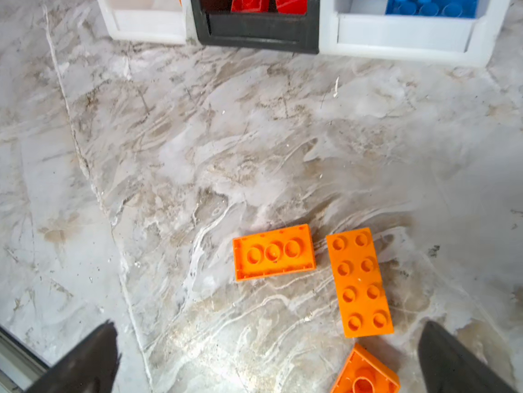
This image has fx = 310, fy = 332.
If the long eight-stud brick at 359,282 tows the short brick at 274,252 behind it, which way is the pair heading in the image, right or left?
=> right
If the long eight-stud brick at 359,282 should be pushed toward the short brick at 274,252, do the fingers go on its left or right side in the camera image?
=> right
